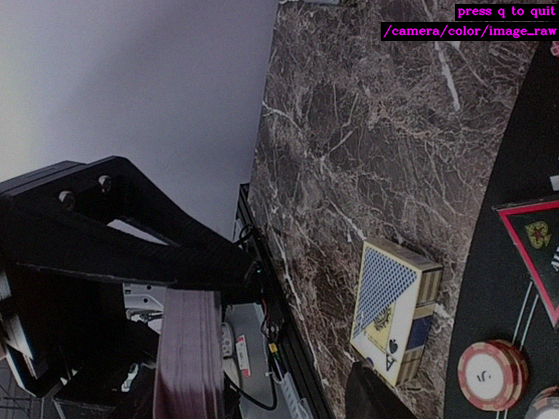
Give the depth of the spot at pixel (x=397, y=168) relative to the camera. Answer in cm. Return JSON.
{"answer_cm": 24.0}
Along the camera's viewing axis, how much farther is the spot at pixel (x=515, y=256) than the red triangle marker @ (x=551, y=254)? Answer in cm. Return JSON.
{"answer_cm": 2.8}
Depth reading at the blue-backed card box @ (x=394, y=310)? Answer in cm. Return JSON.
{"answer_cm": 21.5}
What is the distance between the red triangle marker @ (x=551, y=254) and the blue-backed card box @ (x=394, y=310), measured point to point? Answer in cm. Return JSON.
{"answer_cm": 11.6}
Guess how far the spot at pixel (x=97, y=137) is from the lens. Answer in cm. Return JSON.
{"answer_cm": 52.9}
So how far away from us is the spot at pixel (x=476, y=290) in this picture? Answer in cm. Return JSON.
{"answer_cm": 17.0}
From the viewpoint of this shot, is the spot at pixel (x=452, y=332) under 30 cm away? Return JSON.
{"answer": true}
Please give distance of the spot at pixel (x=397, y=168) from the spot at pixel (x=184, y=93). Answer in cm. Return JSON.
{"answer_cm": 41.1}
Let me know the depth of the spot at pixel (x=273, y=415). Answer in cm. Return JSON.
{"answer_cm": 51.5}
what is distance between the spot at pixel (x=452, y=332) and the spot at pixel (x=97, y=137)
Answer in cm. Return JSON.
{"answer_cm": 58.0}
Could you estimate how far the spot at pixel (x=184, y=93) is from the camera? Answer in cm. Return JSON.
{"answer_cm": 53.1}
